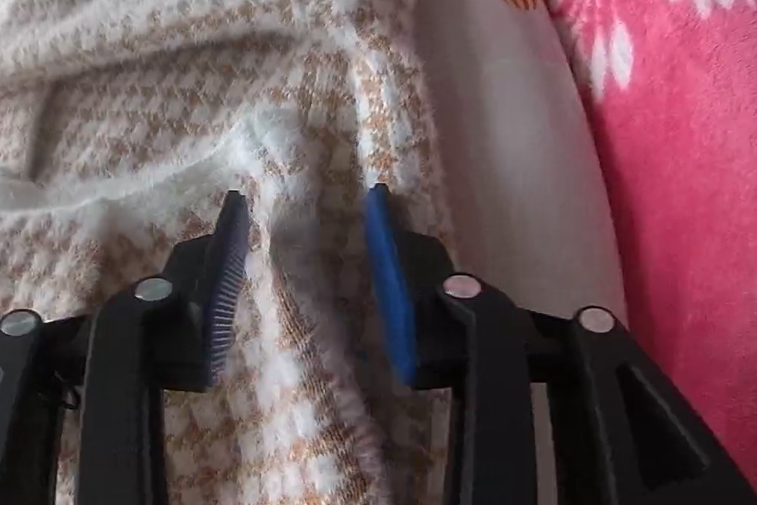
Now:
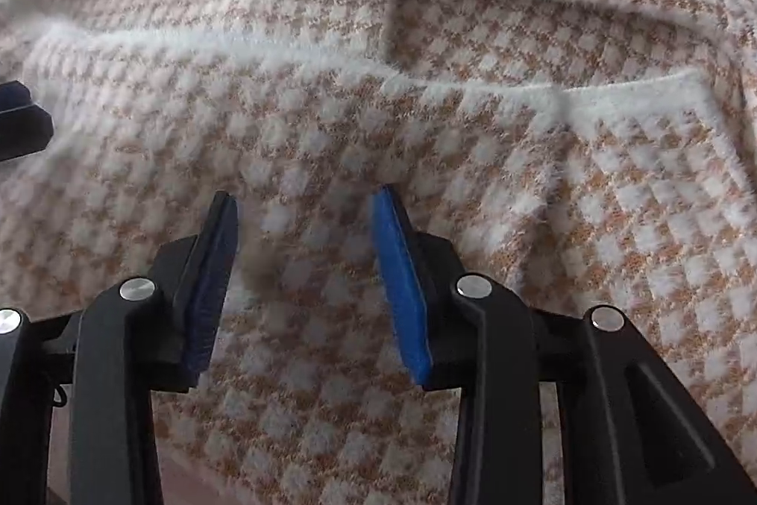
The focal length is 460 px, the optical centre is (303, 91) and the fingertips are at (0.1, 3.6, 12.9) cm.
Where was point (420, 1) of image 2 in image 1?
[69, 88]
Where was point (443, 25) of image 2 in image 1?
[80, 105]
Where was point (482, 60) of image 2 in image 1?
[98, 129]
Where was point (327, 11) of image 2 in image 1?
[2, 121]
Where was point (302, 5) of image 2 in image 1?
out of view
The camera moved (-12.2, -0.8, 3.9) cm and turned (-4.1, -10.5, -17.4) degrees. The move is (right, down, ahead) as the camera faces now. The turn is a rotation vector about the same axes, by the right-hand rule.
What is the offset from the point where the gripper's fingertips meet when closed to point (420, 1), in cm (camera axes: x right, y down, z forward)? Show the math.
In image 1: (69, 88)
Lens distortion: too large to triangulate
Estimated depth ≈ 18.4 cm
Right of the camera ≈ 4.9 cm
Down from the camera ≈ -3.8 cm
From the fingertips = (right, down, depth) - fingertips = (4.9, -3.8, 18.4) - (0.1, 3.6, 12.9) = (4.8, -7.4, 5.5) cm
Between the fingers? no
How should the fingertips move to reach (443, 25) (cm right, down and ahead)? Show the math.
In image 1: (80, 105)
Lens distortion: too large to triangulate
Estimated depth ≈ 17.8 cm
Right of the camera ≈ 5.7 cm
Down from the camera ≈ -2.7 cm
From the fingertips = (right, down, depth) - fingertips = (5.7, -2.7, 17.8) - (0.1, 3.6, 12.9) = (5.6, -6.3, 4.9) cm
Between the fingers? no
